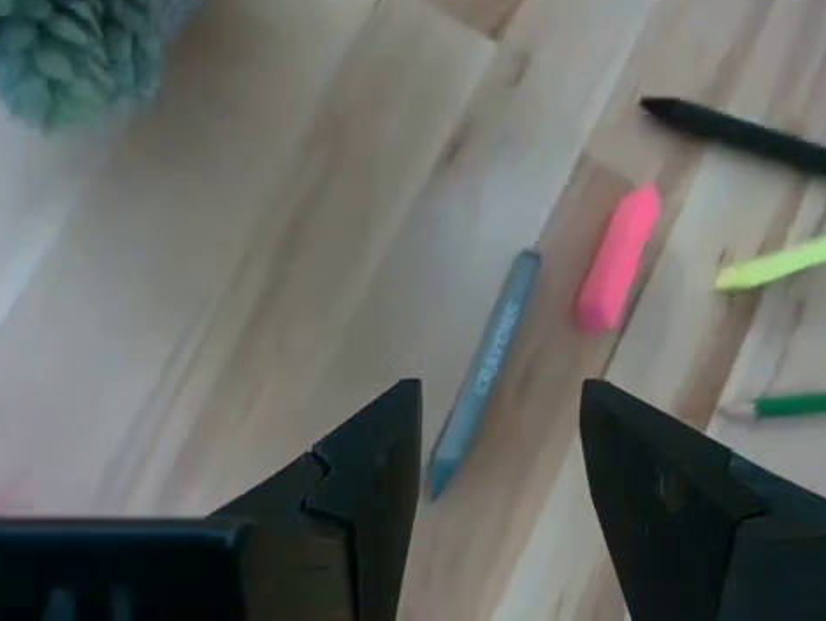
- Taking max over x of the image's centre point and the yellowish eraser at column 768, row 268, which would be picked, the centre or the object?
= the object
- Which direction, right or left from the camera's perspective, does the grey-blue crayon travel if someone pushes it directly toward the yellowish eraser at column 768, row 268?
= right
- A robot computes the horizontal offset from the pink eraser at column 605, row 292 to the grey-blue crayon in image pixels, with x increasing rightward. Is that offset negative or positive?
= negative
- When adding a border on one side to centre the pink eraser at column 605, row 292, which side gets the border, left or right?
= right
